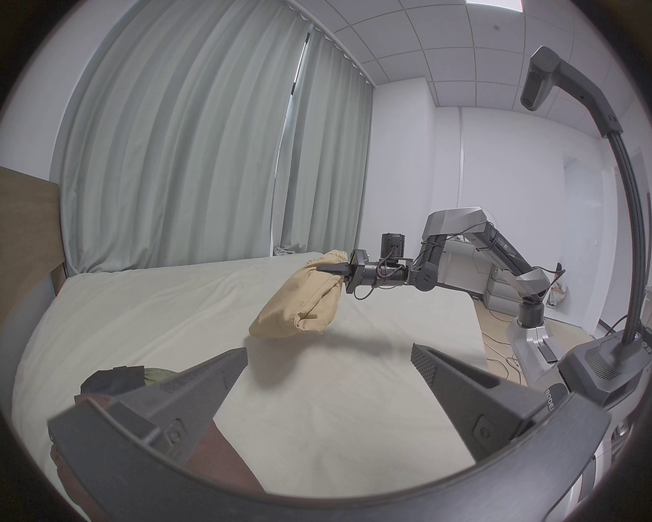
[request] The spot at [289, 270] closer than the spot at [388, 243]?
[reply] nope
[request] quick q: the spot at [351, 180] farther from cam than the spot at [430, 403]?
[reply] yep
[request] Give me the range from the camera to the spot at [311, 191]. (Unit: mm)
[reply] 1605 millimeters
